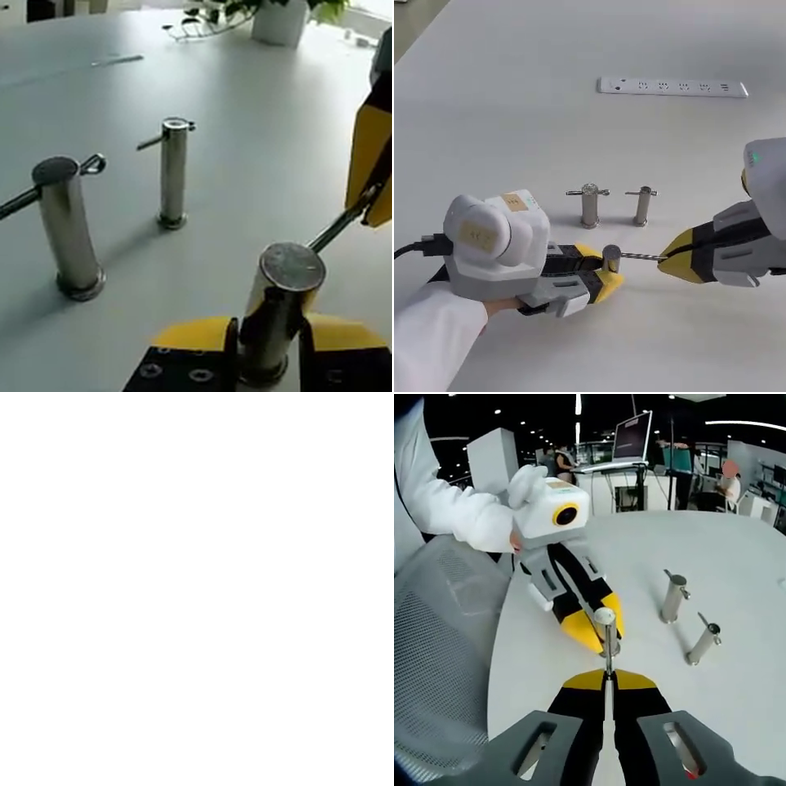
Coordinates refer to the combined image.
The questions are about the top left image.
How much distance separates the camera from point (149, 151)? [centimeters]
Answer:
Around 27 centimeters.
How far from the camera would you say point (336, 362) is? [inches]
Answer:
Around 3 inches.
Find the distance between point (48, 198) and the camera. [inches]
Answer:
Around 5 inches.
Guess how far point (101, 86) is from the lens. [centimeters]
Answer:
Around 39 centimeters.
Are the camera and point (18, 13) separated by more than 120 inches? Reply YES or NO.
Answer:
NO.
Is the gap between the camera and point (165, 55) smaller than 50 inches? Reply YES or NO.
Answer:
YES.
